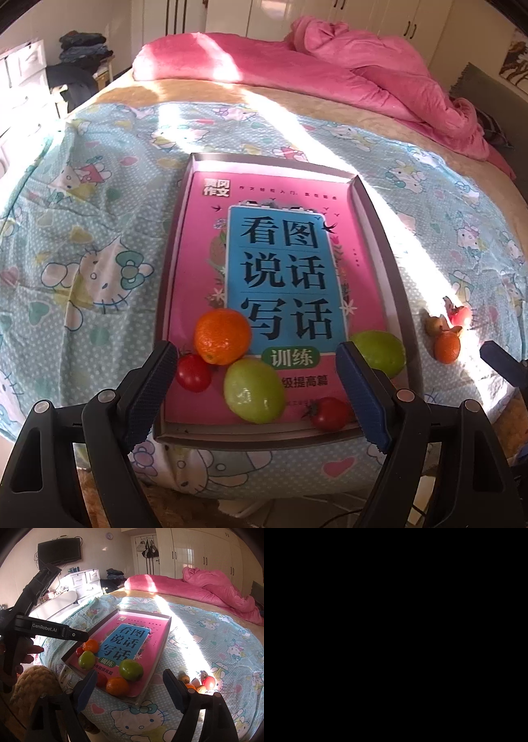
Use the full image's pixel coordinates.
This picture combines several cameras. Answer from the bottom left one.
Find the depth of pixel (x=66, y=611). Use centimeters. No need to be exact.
57 cm
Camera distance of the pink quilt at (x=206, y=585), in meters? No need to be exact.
0.59 m
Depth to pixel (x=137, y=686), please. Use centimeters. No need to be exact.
19 cm
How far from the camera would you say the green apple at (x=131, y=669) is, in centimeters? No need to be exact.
18 cm
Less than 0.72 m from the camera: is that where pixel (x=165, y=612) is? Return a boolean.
True
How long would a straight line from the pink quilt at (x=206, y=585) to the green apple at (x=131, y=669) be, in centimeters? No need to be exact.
95 cm
